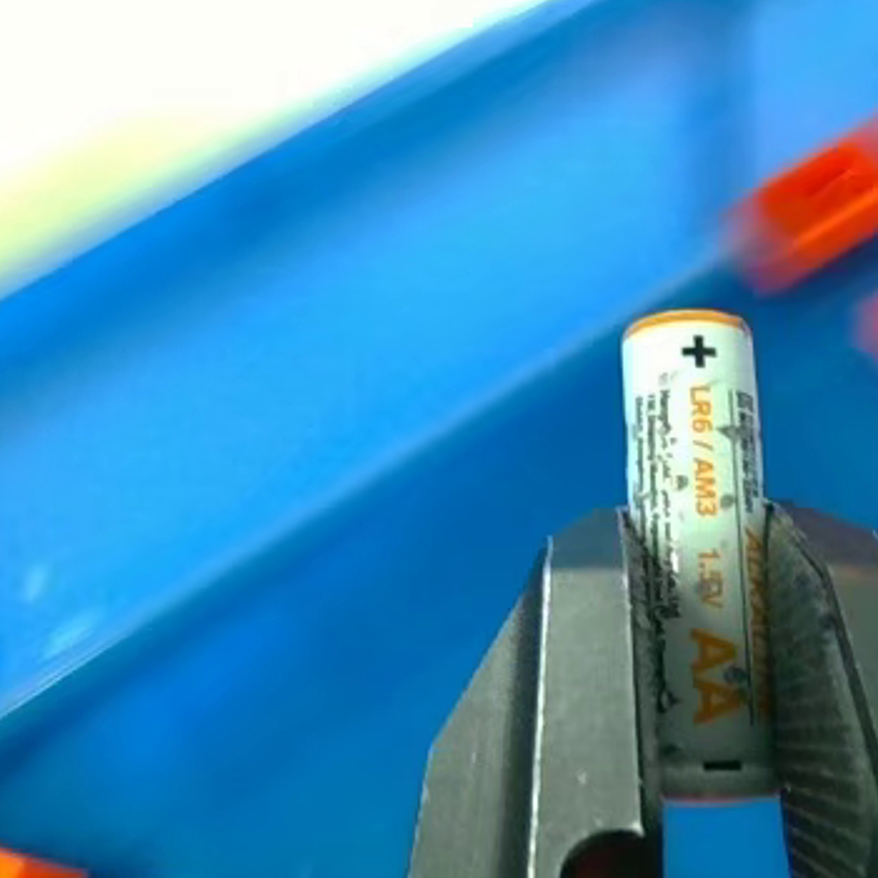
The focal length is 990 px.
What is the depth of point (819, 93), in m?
0.168
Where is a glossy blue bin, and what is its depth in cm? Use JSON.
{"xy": [166, 544], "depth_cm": 15.3}
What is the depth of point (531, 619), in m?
0.079
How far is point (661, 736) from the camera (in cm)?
8.7
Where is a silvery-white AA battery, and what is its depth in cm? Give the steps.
Position in the image: (694, 461)
Edges: (689, 310), (709, 795)
Apparent size = sqrt((709 - 689)^2 + (795 - 310)^2) = 485 px
Real size: about 4.9 cm
Depth = focal length * real size / apparent size = 990 * 4.9 / 485 = 10.0 cm
